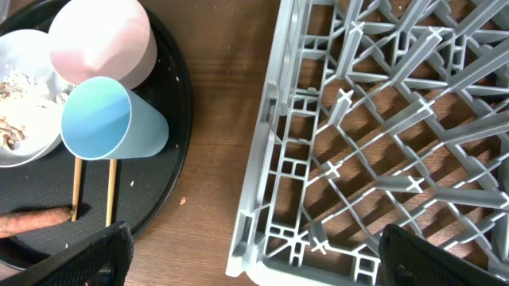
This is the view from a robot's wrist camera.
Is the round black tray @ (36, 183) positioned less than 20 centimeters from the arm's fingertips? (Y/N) N
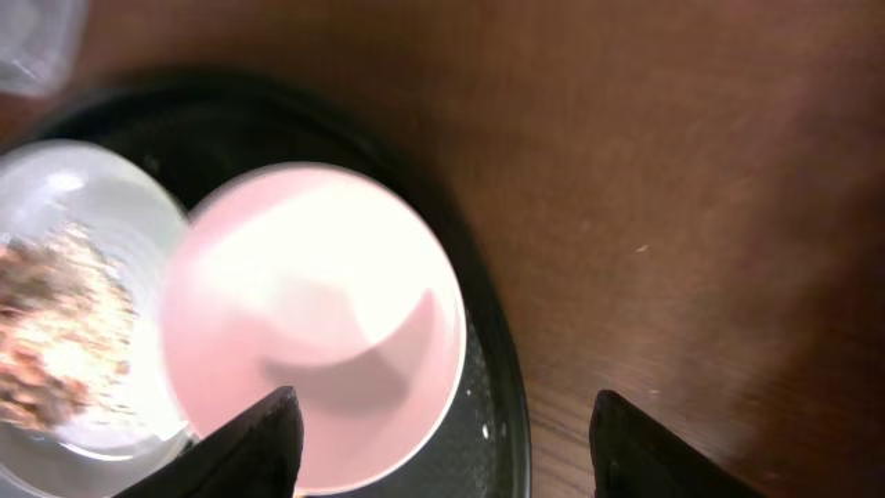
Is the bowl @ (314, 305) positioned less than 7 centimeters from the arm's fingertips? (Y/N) N
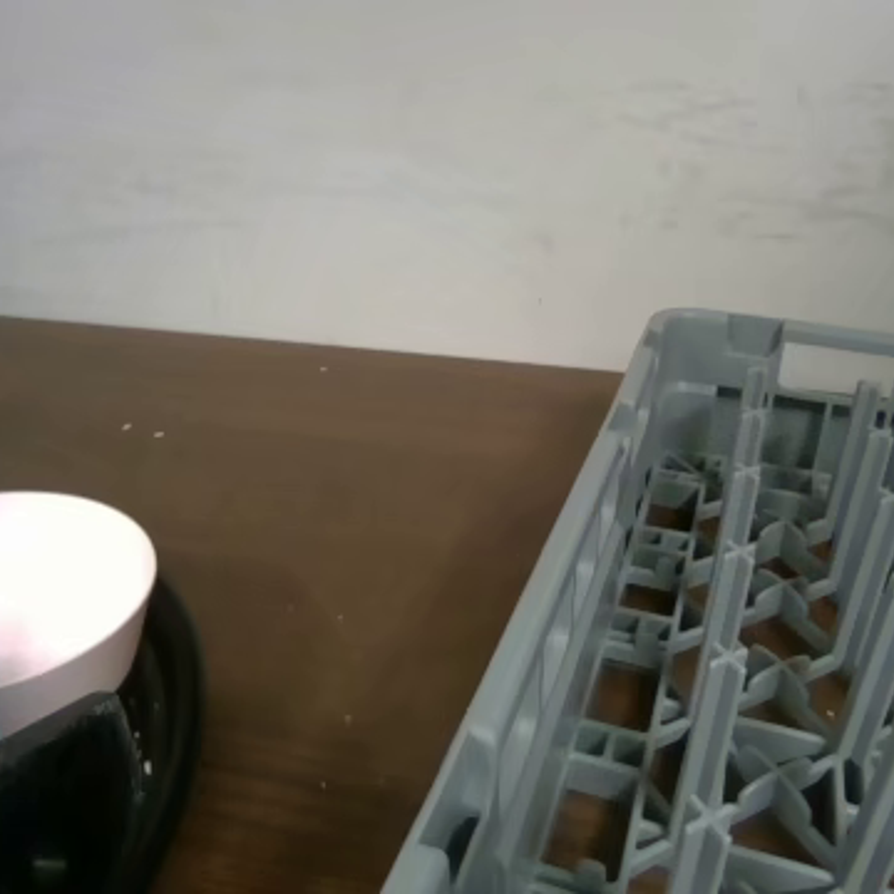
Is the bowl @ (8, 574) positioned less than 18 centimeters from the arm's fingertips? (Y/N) N
